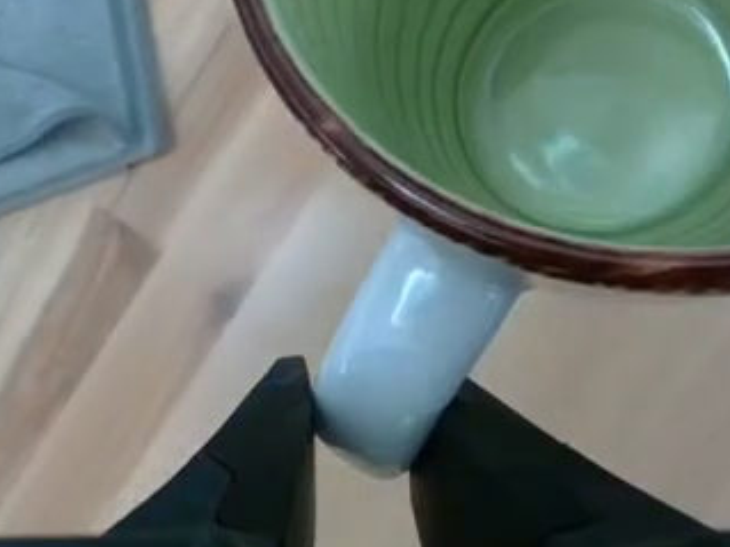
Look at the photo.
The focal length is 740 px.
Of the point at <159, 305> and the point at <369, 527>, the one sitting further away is the point at <159, 305>.
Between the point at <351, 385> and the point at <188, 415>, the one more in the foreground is the point at <351, 385>.
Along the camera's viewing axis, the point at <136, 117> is 32.5 centimetres out.
